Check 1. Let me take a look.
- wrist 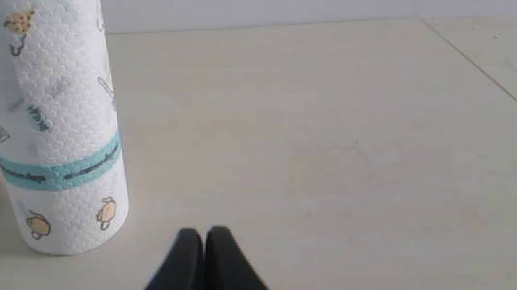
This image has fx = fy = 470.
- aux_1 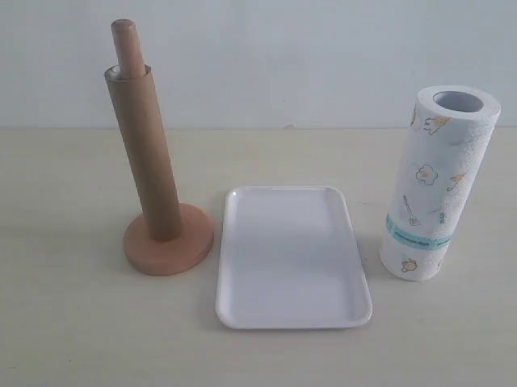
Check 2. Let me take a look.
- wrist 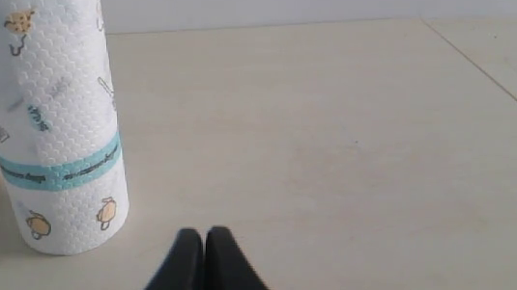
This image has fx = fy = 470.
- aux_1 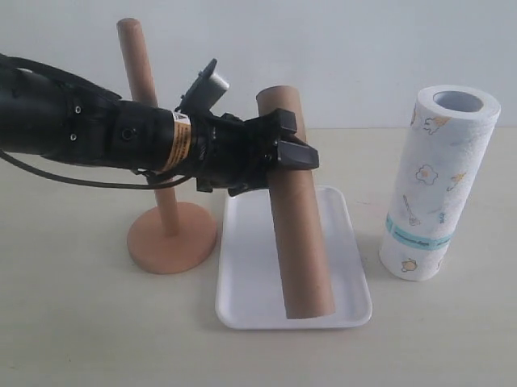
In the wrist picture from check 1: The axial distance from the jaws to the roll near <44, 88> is 6.3 inches.
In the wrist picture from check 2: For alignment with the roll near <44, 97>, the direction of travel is left.
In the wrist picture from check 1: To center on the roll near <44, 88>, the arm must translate left.
